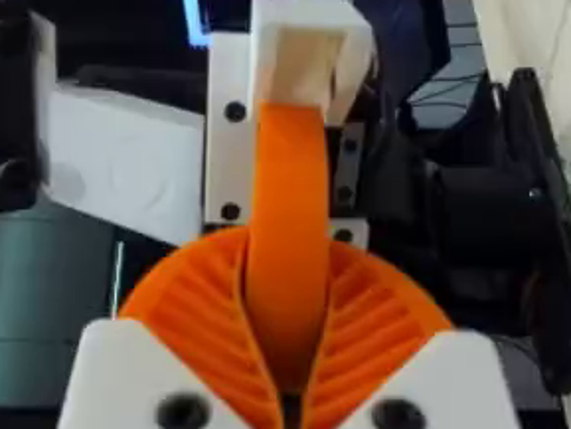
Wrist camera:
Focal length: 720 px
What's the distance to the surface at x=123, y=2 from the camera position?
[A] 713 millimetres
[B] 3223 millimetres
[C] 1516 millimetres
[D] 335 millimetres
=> [B] 3223 millimetres
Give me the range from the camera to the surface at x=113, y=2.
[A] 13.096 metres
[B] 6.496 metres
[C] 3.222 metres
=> [C] 3.222 metres
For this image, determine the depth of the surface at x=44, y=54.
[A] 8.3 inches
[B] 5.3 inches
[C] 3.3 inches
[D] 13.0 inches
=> [D] 13.0 inches
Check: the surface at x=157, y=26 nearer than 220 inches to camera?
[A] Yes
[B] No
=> [A] Yes
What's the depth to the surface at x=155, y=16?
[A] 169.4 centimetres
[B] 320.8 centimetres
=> [B] 320.8 centimetres
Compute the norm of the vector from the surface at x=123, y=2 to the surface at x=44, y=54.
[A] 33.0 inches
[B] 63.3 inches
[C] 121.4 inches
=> [C] 121.4 inches
